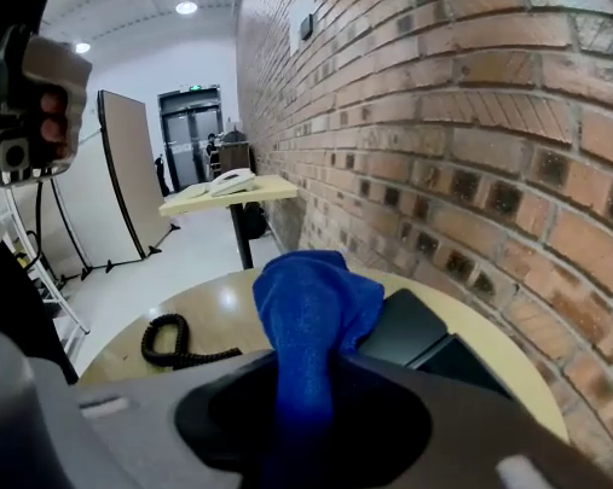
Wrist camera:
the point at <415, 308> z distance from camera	10.8 centimeters
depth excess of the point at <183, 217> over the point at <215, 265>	117.2 centimeters
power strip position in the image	Not in this picture
